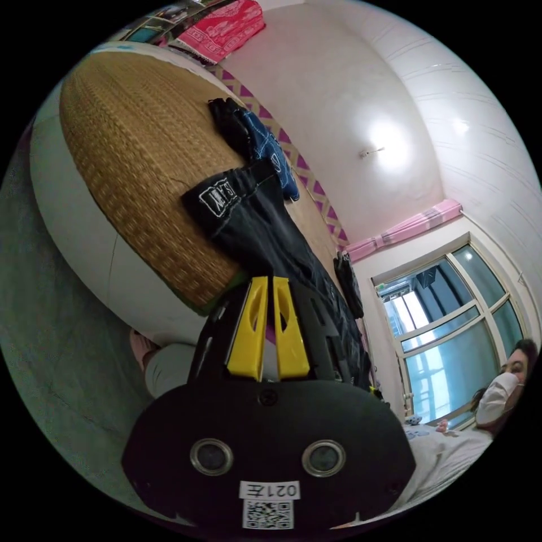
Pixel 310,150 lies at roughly 1.518 m from the camera.
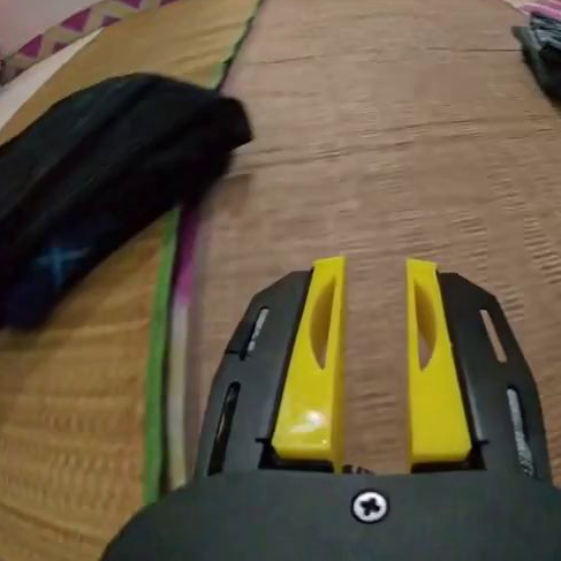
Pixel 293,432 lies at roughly 0.069 m from the camera.
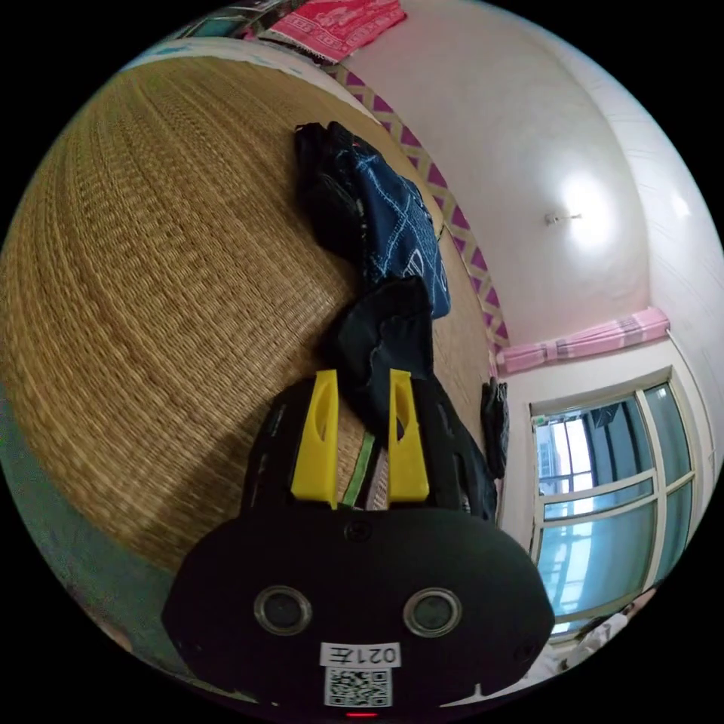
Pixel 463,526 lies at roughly 0.046 m from the camera.
